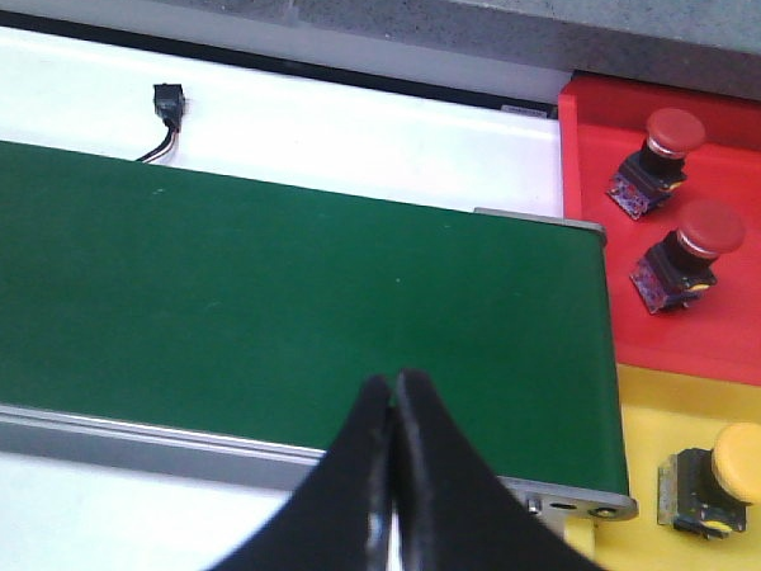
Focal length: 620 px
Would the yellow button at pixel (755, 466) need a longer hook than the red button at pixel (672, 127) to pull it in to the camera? no
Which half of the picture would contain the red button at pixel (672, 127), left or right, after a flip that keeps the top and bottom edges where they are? left
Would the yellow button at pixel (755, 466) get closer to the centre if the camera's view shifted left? no
